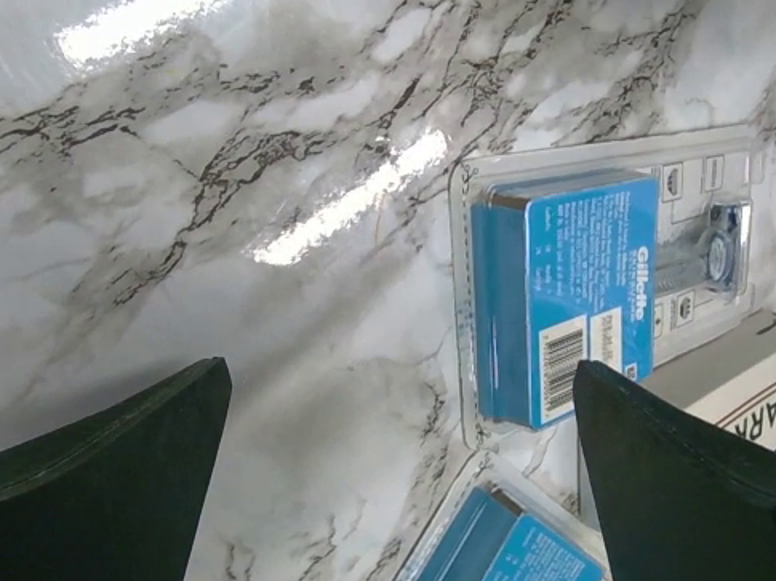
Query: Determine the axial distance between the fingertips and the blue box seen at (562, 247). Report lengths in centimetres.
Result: 6.3cm
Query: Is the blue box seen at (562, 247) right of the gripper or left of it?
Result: Right
